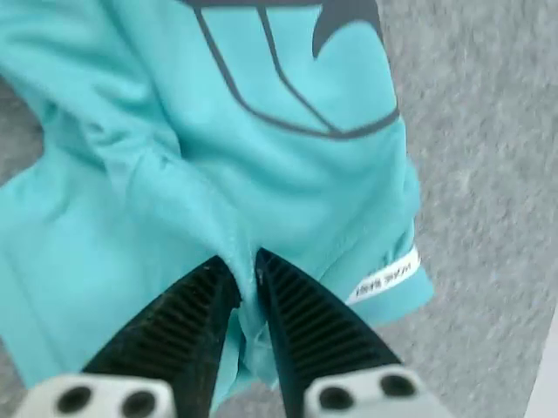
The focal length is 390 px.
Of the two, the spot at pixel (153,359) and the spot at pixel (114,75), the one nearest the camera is the spot at pixel (153,359).
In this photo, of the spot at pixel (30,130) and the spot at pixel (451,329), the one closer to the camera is the spot at pixel (30,130).
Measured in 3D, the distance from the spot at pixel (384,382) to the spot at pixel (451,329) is 21.3 centimetres.
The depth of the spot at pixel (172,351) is 8.7 centimetres.
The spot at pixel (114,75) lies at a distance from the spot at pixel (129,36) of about 1.3 centimetres.
